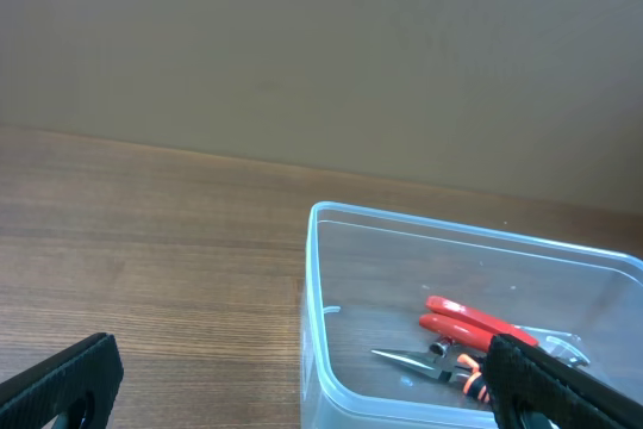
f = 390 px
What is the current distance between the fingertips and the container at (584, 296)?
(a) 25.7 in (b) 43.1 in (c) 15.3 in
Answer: (c) 15.3 in
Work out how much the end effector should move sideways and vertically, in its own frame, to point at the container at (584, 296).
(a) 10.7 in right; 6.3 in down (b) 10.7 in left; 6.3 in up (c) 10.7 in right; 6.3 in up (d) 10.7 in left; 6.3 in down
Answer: (a) 10.7 in right; 6.3 in down
